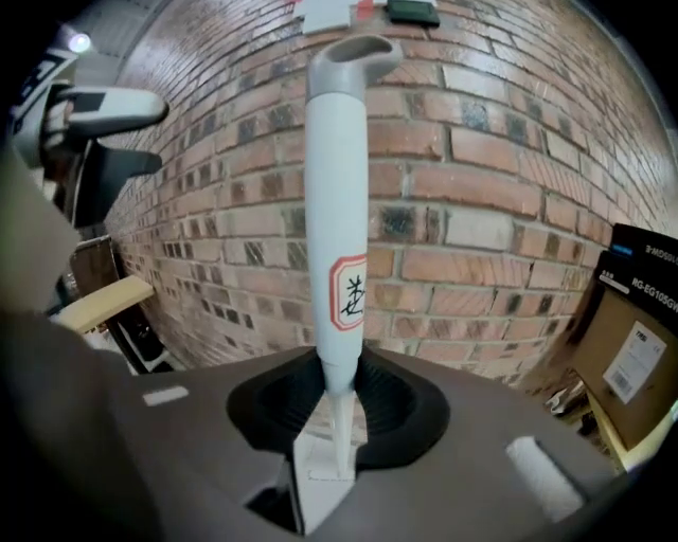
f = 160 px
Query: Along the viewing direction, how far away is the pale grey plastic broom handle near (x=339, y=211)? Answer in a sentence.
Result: Its depth is about 5.7 centimeters.
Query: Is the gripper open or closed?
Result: The gripper is closed around the lower part of a pale handle-like object.
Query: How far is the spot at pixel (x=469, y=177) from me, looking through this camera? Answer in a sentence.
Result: I'd say 16.7 centimeters.
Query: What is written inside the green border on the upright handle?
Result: The border on the handle is red rather than green, and it surrounds a black handwritten-style character.
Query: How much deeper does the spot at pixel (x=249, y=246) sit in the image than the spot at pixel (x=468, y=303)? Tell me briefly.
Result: Estimated 6.2 centimeters.
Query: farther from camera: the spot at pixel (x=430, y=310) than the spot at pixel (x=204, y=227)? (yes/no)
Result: No
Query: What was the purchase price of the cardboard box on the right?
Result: The photo cannot show this.
